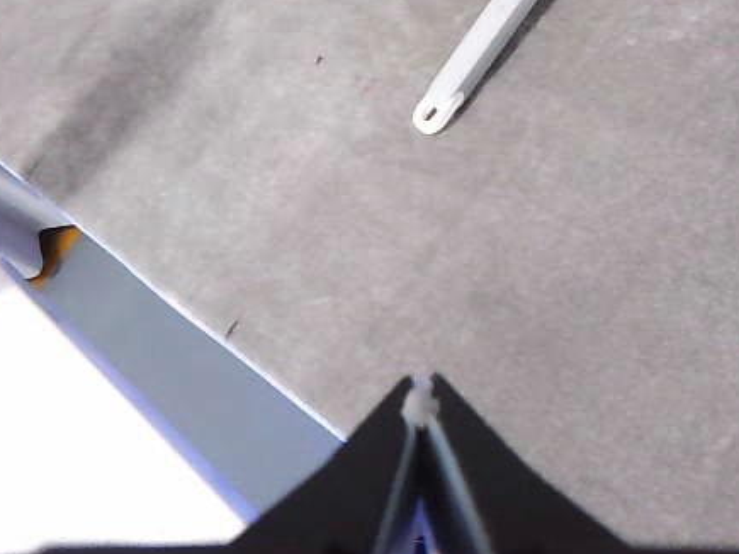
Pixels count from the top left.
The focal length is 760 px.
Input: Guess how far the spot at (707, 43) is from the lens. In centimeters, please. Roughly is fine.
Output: Approx. 31 cm.
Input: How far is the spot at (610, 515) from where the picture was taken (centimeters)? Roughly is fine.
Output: Approx. 26 cm.
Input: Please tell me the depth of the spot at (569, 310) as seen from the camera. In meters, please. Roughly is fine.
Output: Approx. 0.30 m.
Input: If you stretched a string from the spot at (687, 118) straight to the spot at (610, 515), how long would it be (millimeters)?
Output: Approx. 161 mm.
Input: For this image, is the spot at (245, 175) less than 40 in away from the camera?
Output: Yes.
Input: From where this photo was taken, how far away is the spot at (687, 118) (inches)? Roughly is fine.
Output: Approx. 12 in.
